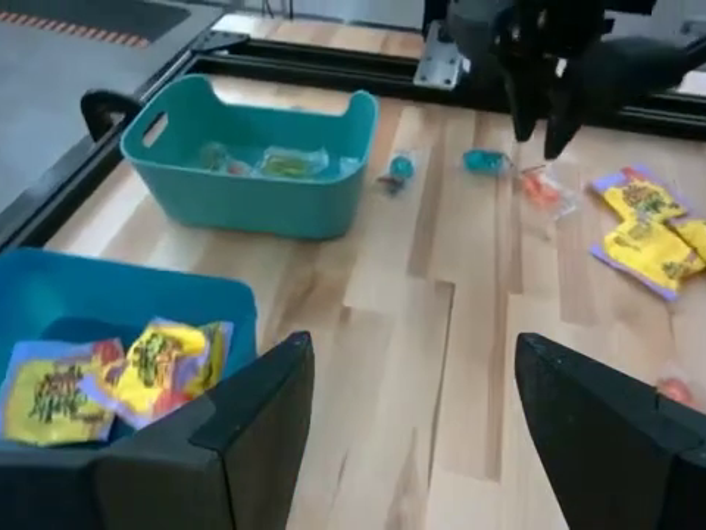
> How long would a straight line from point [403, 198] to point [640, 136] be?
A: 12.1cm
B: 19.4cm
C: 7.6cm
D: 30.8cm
D: 30.8cm
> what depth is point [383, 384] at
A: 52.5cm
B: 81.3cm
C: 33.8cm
C: 33.8cm
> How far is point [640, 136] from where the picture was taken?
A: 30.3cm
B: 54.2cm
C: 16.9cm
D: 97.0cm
B: 54.2cm
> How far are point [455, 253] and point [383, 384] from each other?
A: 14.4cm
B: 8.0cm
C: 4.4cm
A: 14.4cm
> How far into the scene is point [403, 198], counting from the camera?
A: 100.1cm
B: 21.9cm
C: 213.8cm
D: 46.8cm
D: 46.8cm
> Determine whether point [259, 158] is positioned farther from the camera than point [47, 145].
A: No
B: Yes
A: No
